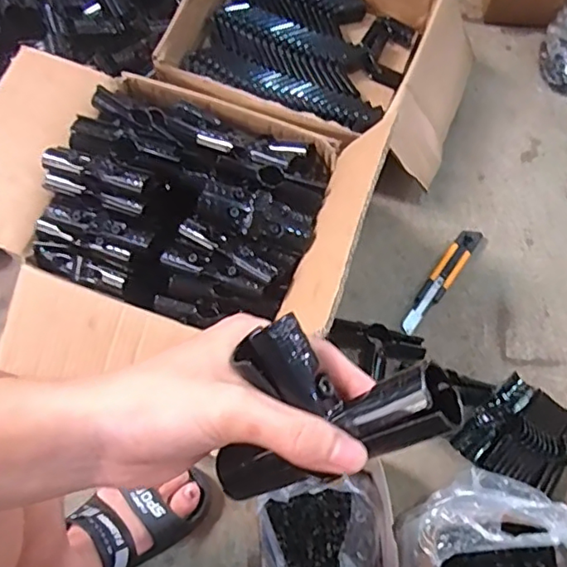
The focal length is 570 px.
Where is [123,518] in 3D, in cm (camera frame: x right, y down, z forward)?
(-18.9, 28.2, 66.8)

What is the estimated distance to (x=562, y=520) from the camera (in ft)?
1.97

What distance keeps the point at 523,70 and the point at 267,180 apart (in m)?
0.54

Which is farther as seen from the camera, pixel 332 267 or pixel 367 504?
pixel 367 504

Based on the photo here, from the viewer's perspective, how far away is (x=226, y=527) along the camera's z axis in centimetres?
71.6

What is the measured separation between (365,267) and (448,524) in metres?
0.37

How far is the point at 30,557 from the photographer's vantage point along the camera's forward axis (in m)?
0.46

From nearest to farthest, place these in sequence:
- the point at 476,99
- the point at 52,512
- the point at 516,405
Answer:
the point at 52,512, the point at 516,405, the point at 476,99

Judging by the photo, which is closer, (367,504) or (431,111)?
(367,504)

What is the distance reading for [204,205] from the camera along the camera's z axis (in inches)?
25.43

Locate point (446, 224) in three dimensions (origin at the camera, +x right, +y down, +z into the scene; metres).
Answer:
(0.247, -0.087, 0.851)

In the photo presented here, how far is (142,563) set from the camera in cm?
70.2

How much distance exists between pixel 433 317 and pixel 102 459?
2.007 feet

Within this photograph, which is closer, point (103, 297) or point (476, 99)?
point (103, 297)

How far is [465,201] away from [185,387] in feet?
2.31

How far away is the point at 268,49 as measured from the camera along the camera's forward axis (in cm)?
86.9

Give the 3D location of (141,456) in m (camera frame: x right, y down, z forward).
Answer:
(-0.064, 0.079, 0.255)

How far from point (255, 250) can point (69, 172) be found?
23.5 cm

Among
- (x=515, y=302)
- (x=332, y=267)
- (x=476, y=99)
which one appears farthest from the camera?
(x=476, y=99)

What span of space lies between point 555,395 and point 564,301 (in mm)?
139

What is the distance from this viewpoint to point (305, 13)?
90.4cm

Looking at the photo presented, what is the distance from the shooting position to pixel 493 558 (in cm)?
65.7

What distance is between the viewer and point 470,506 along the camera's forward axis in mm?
628
